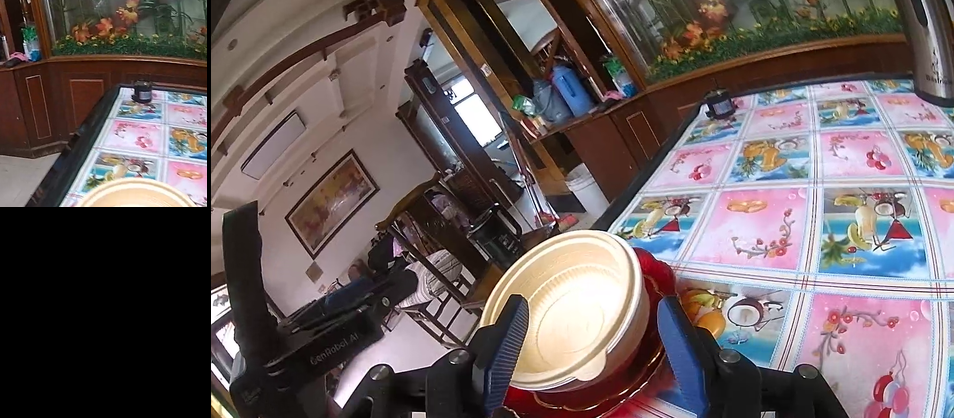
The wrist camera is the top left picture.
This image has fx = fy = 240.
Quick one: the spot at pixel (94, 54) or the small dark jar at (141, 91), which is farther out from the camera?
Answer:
The spot at pixel (94, 54)
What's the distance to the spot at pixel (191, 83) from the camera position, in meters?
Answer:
1.41 metres
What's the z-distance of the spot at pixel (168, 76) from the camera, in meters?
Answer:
1.43 metres
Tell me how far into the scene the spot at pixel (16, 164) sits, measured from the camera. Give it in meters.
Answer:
1.64 metres
